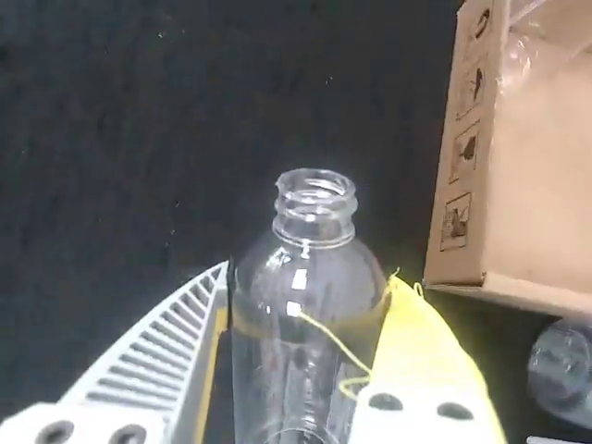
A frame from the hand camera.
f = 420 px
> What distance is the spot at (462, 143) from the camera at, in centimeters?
About 19.1 centimeters
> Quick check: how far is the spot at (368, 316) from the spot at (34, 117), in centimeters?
About 18.8 centimeters
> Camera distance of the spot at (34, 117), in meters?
About 0.205 meters
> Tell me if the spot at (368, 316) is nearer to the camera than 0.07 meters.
No
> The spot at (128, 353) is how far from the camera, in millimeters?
About 91 millimeters
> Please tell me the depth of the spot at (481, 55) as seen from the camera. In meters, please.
About 0.192 meters
